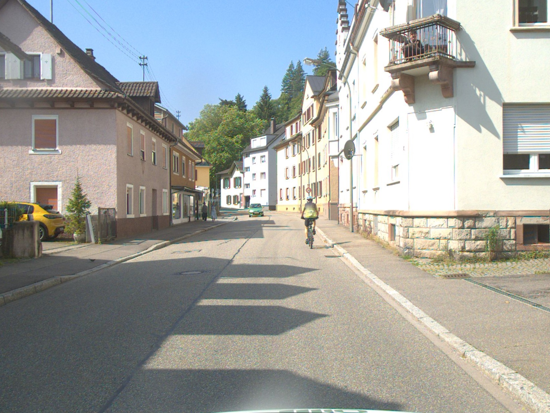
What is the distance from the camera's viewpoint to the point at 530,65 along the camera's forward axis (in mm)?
13703

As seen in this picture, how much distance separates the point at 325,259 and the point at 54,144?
13861 mm

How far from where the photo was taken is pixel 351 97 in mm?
28929

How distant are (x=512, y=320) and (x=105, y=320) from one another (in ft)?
17.6

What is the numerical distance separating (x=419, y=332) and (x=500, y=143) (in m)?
8.18

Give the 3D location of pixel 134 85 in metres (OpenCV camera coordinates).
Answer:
(-8.46, -6.94, 33.82)

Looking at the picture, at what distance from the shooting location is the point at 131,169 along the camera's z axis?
84.6 ft

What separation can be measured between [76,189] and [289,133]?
59720 mm

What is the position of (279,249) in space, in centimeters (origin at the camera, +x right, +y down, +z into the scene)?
(17, 139, 1878)

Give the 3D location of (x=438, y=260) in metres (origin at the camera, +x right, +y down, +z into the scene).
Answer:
(4.09, 1.29, 13.79)

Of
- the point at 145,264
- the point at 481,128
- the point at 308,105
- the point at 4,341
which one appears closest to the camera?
the point at 4,341

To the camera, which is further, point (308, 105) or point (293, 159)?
point (293, 159)

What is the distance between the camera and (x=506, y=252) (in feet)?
44.9

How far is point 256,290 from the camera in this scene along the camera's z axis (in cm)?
994

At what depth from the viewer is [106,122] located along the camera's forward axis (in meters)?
23.6

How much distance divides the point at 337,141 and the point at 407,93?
22.3 meters

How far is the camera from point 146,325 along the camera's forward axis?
7.15 m

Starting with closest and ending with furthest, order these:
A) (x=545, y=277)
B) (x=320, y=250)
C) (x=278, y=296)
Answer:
(x=278, y=296), (x=545, y=277), (x=320, y=250)

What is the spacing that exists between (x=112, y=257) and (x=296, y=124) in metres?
61.1

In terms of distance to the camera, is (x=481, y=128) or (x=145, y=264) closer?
(x=481, y=128)

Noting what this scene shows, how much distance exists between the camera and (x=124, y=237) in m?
24.6

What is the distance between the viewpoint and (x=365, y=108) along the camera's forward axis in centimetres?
2377

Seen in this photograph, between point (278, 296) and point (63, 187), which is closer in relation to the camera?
point (278, 296)
